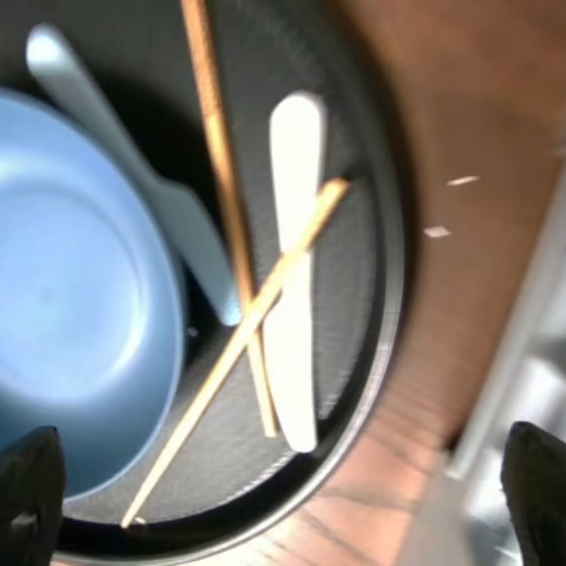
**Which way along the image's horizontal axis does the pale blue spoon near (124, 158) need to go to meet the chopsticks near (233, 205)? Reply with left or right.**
right

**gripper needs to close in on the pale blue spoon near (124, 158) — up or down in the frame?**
up

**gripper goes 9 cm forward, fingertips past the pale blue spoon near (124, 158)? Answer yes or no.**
No

